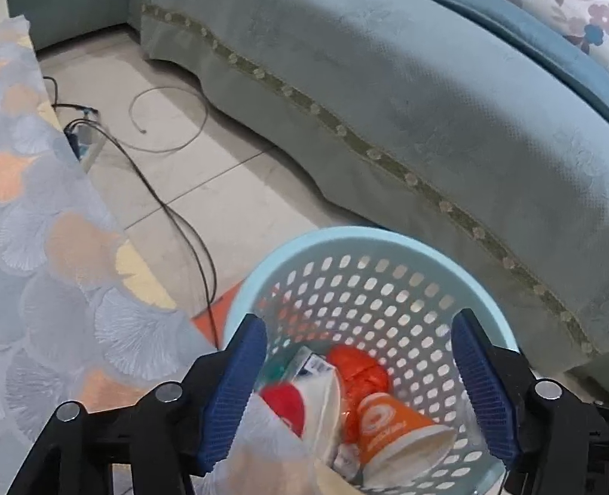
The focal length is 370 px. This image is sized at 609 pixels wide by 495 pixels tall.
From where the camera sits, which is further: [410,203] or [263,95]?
[263,95]

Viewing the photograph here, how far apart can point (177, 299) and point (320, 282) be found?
338 millimetres

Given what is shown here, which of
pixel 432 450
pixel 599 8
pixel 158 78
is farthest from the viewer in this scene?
pixel 158 78

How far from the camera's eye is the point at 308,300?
39.6 cm

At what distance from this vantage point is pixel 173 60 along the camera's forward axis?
93.8 cm

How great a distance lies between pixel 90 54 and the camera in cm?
97.4

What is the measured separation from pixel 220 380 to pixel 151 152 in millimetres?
822

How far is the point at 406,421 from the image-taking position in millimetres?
333

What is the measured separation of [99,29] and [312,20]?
3.403ft

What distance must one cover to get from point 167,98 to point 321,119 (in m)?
0.500

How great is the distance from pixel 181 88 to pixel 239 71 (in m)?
0.284

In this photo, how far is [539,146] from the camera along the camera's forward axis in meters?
0.467

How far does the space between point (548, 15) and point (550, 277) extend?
0.730 meters

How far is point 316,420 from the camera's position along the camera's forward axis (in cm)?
34.7

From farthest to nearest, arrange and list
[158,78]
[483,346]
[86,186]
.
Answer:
1. [158,78]
2. [86,186]
3. [483,346]

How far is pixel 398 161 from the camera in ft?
2.105

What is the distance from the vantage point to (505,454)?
63 mm

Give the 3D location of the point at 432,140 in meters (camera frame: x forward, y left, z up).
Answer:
(0.576, -0.213, 0.180)

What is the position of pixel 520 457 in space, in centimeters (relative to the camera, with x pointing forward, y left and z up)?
(5.7, -4.2, -4.5)

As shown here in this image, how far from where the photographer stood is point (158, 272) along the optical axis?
62.9 cm

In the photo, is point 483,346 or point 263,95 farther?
point 263,95

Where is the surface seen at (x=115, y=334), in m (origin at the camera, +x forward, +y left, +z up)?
(0.166, 0.097, -0.044)

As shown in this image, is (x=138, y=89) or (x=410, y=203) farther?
(x=138, y=89)
